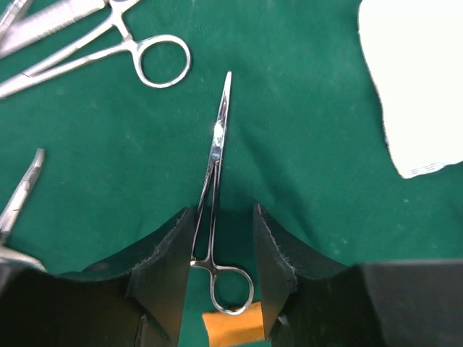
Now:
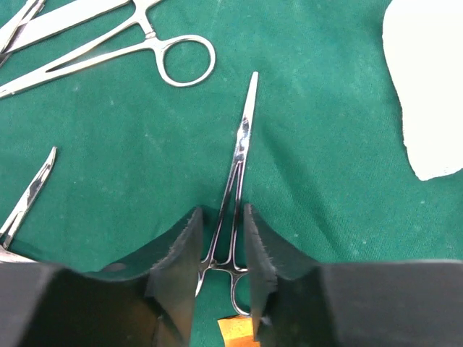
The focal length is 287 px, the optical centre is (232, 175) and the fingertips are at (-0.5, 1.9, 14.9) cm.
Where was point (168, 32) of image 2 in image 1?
[144, 34]
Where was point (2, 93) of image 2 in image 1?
out of view
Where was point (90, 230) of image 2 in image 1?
[78, 229]
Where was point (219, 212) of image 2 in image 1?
[197, 211]
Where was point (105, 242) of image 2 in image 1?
[93, 240]
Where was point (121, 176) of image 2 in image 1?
[105, 176]
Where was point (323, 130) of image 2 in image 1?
[300, 128]
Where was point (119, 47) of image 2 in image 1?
[99, 50]
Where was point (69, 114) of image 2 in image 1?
[55, 117]
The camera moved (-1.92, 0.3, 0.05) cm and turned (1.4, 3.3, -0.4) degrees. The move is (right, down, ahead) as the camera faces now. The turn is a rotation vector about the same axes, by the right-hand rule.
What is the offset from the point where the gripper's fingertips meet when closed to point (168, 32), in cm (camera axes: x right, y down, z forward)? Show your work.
In image 1: (144, 34)
Lens distortion: small
Without the rotation = (144, 34) rotated by (-1.4, -3.3, 0.4) degrees = (128, 39)
Parallax in x = 128 - 168 = -40 px
Pixels from centre = 128 - 232 = -104 px
Depth = (focal length × move right - pixels from centre × move ahead) / parallax = (287 × (-1.92) - (-104) × 0.05) / (-40) = (-551.04 - (-5.2)) / (-40) = -545.84 / (-40) = 13.6 cm
Right of the camera = (x - centre x) × depth / focal length = (168 - 232) × 13.6 / 287 = -3.0 cm
Down from the camera = (y - centre y) × depth / focal length = (32 - 175) × 13.6 / 287 = -6.8 cm
Offset = (right, down, depth) - fingertips = (-3.0, -6.8, 13.6) - (-0.5, 1.9, 14.9) = (-2.5, -8.7, -1.3) cm
Would the fingertips close on that exact spot? no
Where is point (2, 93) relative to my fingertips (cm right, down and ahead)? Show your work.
In image 1: out of view, so can't triangulate
Depth ≈ 14.2 cm
Right of the camera ≈ -11.6 cm
Down from the camera ≈ -4.1 cm
Offset = (right, down, depth) - fingertips = (-11.6, -4.1, 14.2) - (-0.5, 1.9, 14.9) = (-11.1, -6.0, -0.7) cm
Would the fingertips close on that exact spot? no
